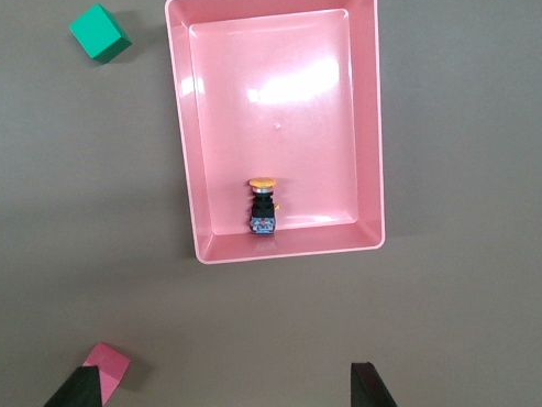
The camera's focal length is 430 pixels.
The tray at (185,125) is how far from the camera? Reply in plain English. In this image, the depth of the tray at (185,125) is roughly 52.8 cm.
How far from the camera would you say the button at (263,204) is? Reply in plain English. Looking through the camera, the button at (263,204) is about 60.4 cm away.
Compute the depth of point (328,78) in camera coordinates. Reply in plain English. The camera depth at point (328,78) is 59.2 cm.
